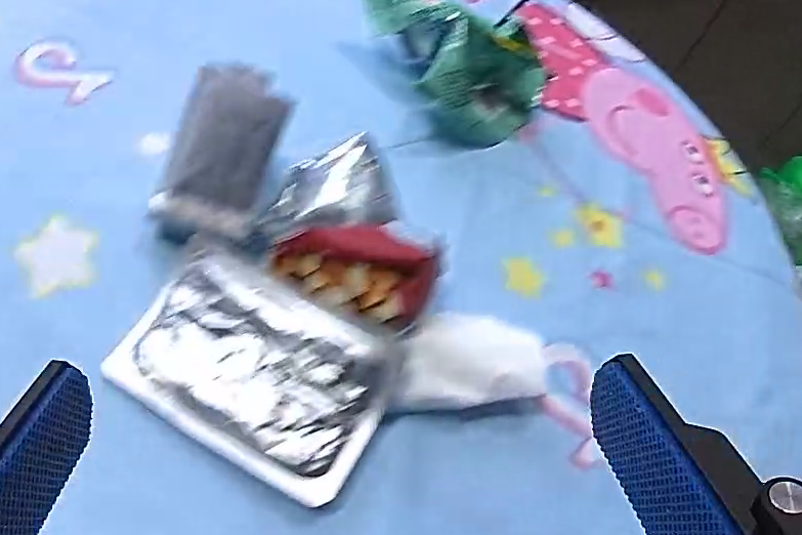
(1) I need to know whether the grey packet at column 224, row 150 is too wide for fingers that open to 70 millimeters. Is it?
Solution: No
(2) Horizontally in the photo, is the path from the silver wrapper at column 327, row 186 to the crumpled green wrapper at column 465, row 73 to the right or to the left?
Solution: Right
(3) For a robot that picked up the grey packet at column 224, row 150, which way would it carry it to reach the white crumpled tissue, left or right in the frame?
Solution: Right
